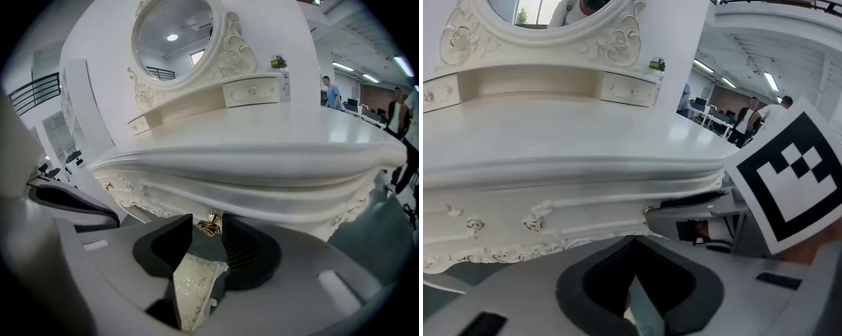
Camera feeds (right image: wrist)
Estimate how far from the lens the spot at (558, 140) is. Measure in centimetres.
Approximately 13.0 centimetres
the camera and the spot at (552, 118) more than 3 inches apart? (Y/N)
Y
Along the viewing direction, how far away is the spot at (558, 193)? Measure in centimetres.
Approximately 12.5 centimetres
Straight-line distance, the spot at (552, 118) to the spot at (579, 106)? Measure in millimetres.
Approximately 106 millimetres
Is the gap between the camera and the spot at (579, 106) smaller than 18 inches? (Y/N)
Y
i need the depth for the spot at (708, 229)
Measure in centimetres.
Approximately 9.7 centimetres
